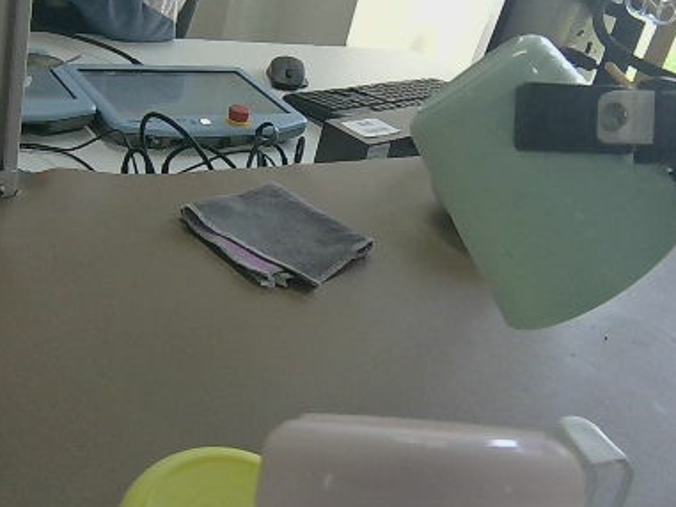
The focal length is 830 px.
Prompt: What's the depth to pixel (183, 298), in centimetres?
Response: Depth: 59.2 cm.

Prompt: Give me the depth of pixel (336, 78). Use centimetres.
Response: Close to 150.1 cm.

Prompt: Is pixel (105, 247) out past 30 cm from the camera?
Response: Yes.

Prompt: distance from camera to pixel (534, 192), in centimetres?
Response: That's 25.8 cm.

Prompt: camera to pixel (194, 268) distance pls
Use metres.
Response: Estimated at 0.631 m.

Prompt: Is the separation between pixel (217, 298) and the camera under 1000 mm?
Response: Yes.

